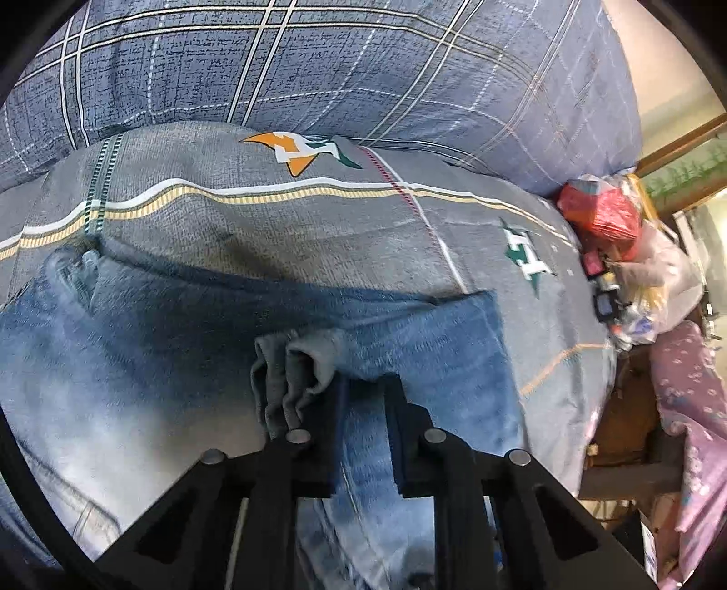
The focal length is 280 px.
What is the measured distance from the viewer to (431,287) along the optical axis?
18.3cm

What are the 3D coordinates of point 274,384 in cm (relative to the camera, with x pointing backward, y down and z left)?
(-10.4, 2.9, 3.5)

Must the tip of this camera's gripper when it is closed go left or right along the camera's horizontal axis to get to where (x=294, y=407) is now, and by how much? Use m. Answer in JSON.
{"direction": "left", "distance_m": 0.026}

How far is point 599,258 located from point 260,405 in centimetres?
59.6

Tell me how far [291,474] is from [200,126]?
0.227m

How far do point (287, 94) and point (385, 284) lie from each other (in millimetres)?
173

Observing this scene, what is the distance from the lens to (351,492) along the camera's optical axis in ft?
0.341

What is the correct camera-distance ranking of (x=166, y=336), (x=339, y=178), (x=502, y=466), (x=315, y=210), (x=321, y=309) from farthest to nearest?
(x=339, y=178) → (x=315, y=210) → (x=321, y=309) → (x=166, y=336) → (x=502, y=466)

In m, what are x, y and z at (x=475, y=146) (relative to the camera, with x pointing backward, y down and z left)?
(-0.293, -0.213, -0.147)

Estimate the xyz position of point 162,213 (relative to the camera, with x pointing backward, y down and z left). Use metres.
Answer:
(-0.114, -0.052, 0.107)

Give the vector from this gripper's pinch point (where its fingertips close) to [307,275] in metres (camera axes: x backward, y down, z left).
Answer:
(-0.017, -0.054, 0.029)

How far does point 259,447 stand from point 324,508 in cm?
3.9

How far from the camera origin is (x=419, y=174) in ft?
0.815

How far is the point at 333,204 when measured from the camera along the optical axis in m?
0.177

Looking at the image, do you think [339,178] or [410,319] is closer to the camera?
[410,319]

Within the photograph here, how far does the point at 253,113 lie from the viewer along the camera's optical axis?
0.564ft

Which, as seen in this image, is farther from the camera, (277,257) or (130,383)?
(277,257)

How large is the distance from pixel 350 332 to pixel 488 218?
0.734ft

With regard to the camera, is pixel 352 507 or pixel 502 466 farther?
pixel 352 507

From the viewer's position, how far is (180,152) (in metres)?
0.135

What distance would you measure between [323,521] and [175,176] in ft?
0.666

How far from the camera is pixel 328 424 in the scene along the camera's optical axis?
3.27 inches

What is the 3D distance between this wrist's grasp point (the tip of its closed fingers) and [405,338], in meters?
0.030

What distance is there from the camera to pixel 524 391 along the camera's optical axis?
0.668 ft

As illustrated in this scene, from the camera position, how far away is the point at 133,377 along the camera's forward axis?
84 mm

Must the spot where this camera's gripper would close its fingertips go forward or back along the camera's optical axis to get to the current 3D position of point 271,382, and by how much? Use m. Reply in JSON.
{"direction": "back", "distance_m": 0.026}

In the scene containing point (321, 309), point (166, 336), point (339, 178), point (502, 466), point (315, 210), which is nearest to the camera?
point (502, 466)
